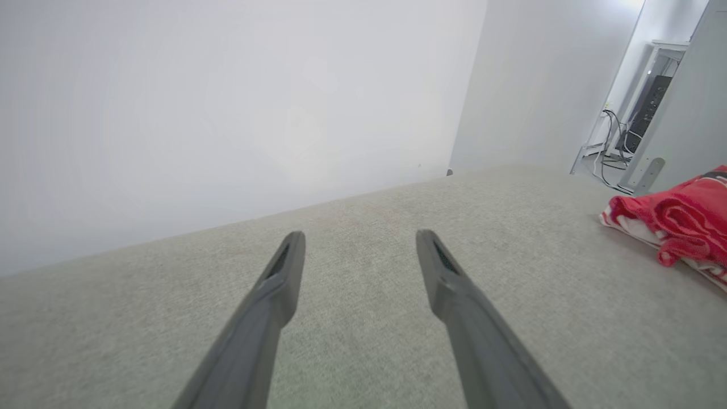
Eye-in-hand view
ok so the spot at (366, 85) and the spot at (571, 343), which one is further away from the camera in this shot the spot at (366, 85)
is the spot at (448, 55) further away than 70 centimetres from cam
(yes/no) no
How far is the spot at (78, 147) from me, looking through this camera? 30.1 centimetres
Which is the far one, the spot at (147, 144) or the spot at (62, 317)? the spot at (147, 144)
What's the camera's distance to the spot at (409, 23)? 47.8 centimetres
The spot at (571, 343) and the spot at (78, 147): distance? 49.3 centimetres
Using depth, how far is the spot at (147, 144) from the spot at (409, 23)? 43.7 centimetres
